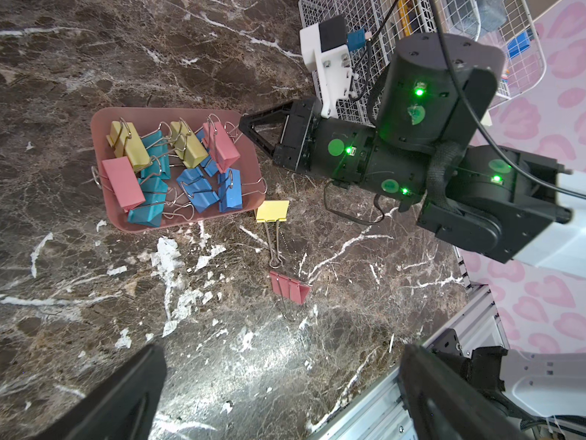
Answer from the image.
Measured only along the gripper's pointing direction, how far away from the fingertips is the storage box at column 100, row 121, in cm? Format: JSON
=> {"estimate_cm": 23.0}
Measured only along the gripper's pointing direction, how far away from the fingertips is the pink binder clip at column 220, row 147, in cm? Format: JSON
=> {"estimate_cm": 26.0}
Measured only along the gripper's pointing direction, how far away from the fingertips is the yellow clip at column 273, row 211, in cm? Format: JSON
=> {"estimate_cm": 27.4}
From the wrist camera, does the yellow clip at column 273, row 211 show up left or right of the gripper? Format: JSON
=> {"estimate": "left"}
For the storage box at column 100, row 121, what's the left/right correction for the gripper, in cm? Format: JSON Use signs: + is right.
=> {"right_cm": -20.3}
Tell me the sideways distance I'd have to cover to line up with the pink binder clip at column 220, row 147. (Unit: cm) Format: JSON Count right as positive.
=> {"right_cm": -7.9}
